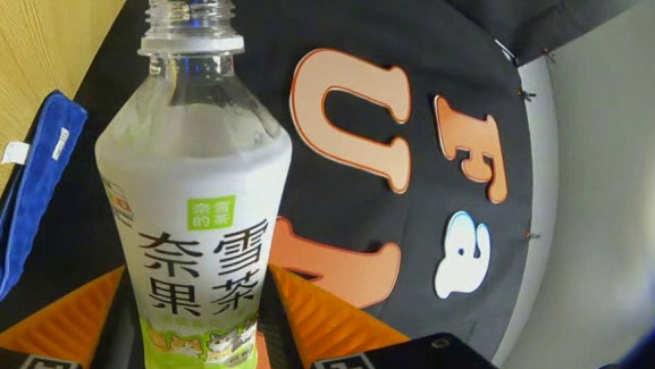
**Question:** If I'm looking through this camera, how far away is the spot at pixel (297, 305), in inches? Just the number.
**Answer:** 4.6

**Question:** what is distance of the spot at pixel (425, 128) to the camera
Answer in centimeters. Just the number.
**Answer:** 80.7

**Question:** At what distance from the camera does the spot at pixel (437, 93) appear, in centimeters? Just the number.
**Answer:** 86.1

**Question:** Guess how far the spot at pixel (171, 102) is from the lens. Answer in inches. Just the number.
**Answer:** 3.1

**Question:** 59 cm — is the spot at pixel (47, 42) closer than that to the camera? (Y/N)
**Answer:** Y

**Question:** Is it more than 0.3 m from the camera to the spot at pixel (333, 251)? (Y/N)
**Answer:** Y

